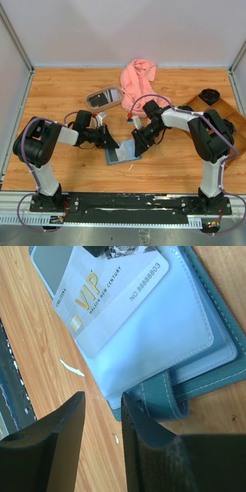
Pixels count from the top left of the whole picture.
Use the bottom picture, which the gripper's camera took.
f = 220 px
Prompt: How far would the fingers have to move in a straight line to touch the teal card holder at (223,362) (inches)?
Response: Around 3.2 inches.

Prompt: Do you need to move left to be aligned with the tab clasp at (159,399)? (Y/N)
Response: N.

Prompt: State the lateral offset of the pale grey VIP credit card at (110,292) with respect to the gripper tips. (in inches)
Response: 0.2 inches right.

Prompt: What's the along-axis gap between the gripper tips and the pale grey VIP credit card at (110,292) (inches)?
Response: Around 1.4 inches.

